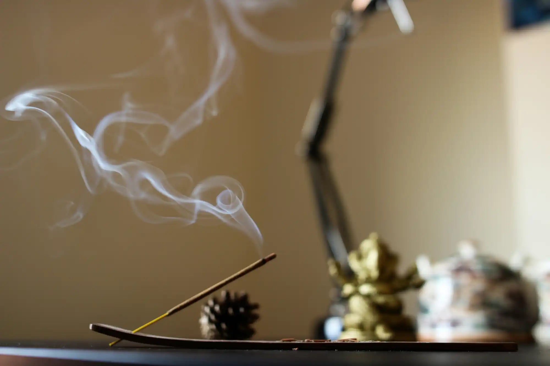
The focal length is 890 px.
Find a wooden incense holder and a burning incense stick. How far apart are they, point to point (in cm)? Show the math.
Wooden incense holder: at (307, 346), depth ≈ 50.7 cm
Burning incense stick: at (206, 292), depth ≈ 54.5 cm
Gap across the image ≈ 6.6 cm
Depth gap = 54.5 − 50.7 = 3.8 cm
Straight-line distance = √(gap across the image² + depth gap²) = √(6.6² + 3.8²) = 7.6 cm
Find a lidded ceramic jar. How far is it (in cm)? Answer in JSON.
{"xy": [474, 300], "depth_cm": 65.8}
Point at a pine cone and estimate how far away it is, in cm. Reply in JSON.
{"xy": [228, 317], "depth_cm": 59.4}
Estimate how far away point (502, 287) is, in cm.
66.1
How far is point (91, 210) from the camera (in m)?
0.72
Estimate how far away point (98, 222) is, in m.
0.73
